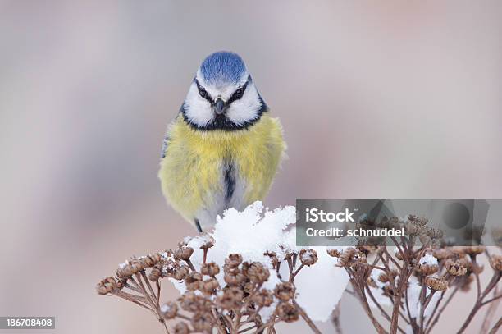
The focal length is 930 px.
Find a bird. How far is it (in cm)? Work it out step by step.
Pixel: (219, 144)
Opposite edges: (201, 231), (237, 54)
Size in pixels = sqrt((237 - 201)**2 + (231 - 54)**2) = 181 px
Physical size ~ 8.1 cm
Distance = focal length * physical size / size in pixels = 930 * 8.1 / 181 = 41.6 cm
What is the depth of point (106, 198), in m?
0.551
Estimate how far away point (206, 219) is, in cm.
44.1
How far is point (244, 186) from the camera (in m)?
0.421
